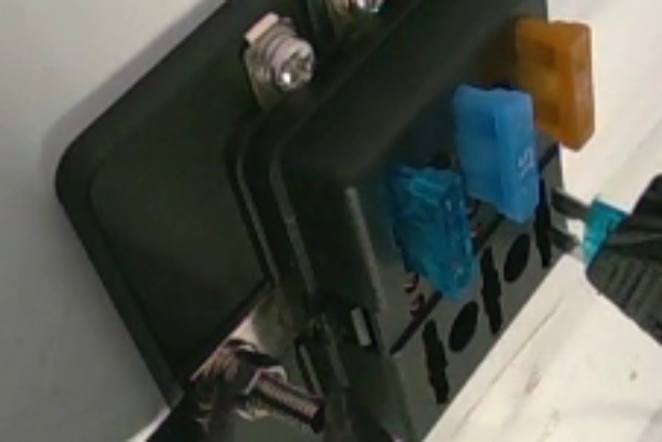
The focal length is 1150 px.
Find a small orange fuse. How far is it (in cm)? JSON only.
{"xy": [552, 51], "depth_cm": 15.2}
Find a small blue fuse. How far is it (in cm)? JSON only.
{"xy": [429, 206], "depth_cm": 14.0}
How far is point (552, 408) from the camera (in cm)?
27.1
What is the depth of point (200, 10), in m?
0.136
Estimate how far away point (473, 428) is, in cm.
23.8
